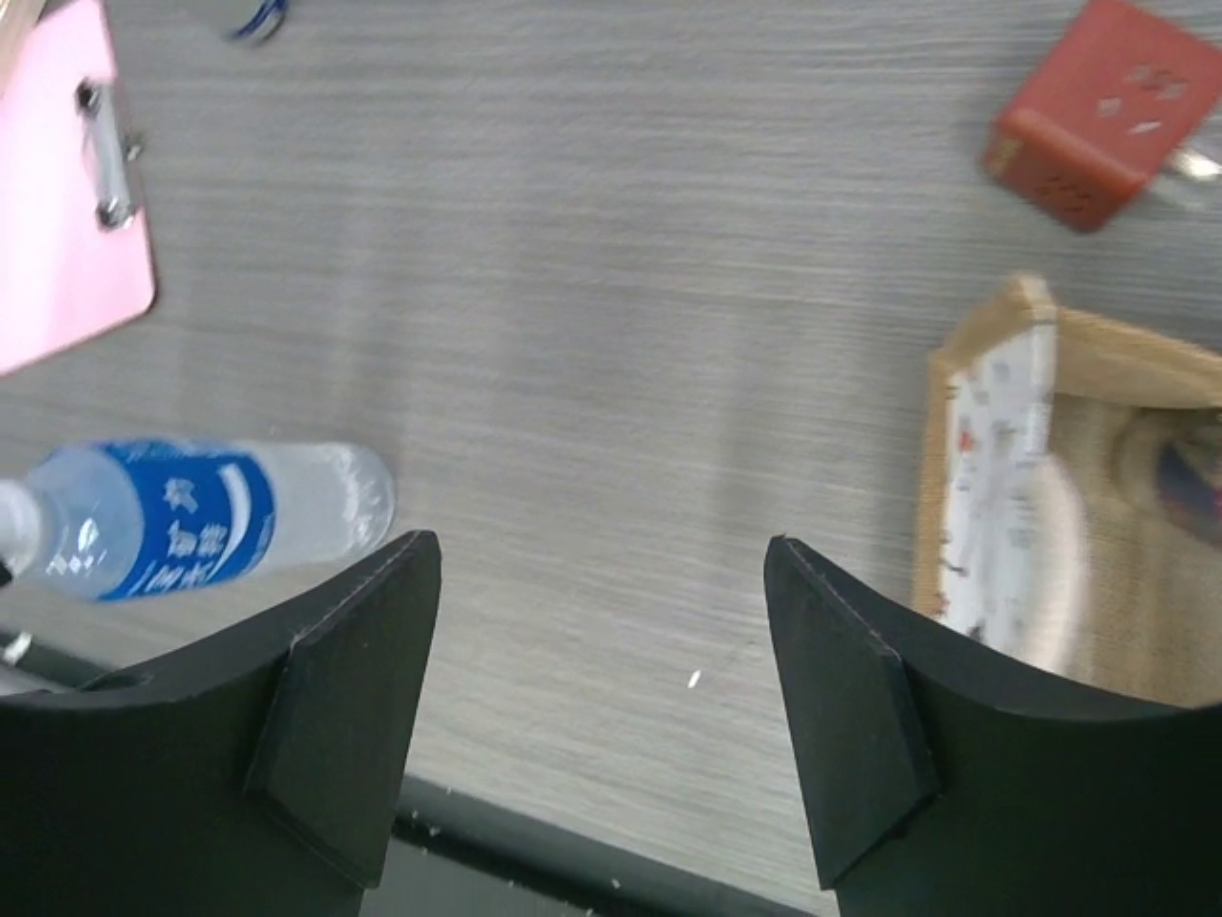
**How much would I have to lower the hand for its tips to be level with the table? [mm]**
220

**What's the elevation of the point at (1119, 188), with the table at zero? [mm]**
52

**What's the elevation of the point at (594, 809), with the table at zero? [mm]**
0

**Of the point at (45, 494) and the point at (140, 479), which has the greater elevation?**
point at (45, 494)

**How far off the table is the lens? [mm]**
361

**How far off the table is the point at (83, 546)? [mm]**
173

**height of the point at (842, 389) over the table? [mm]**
0

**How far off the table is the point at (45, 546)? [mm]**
183

